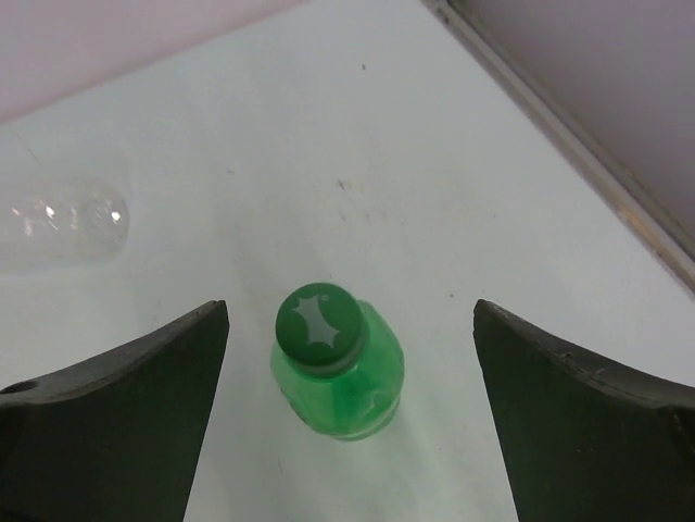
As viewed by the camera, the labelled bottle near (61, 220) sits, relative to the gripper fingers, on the left.
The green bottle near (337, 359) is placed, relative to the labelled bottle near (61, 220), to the right in this shot.
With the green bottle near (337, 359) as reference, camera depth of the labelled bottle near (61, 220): farther.
